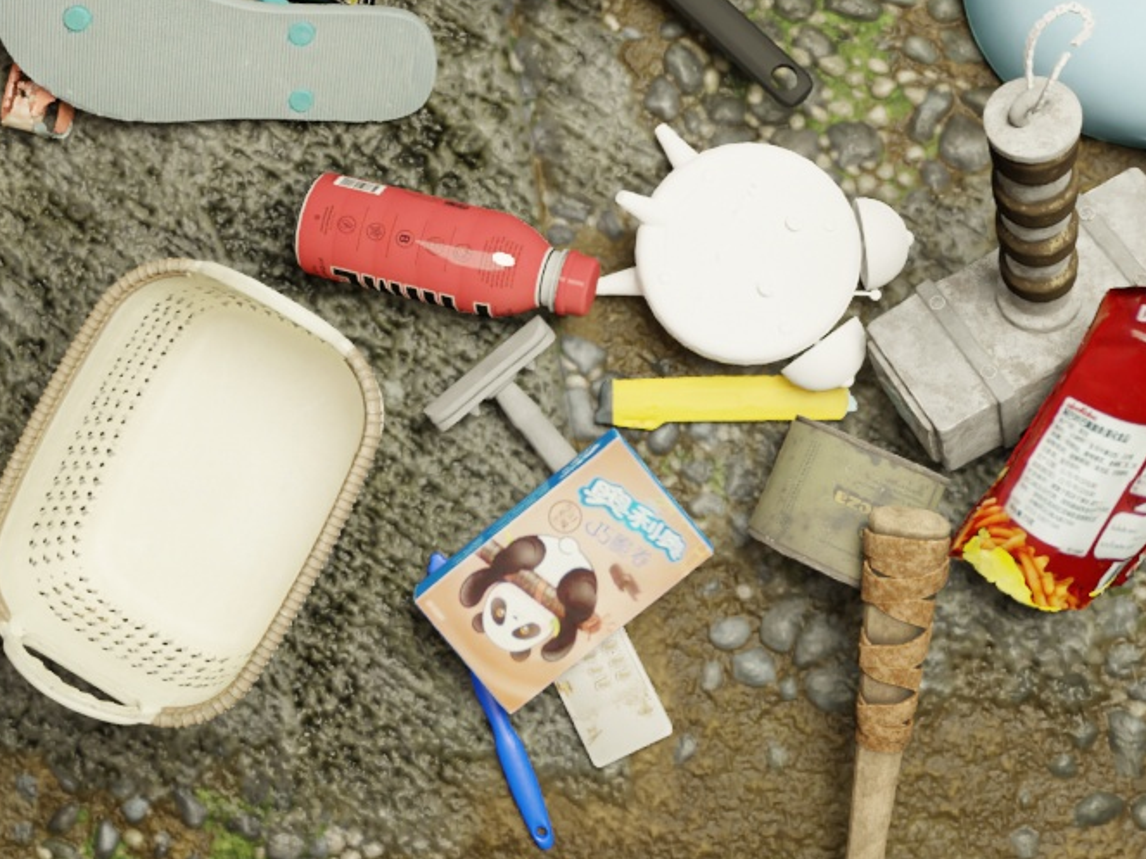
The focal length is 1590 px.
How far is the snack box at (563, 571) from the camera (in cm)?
90.7
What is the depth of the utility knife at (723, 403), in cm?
93.1
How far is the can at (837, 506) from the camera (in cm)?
87.9
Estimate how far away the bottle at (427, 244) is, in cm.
93.0
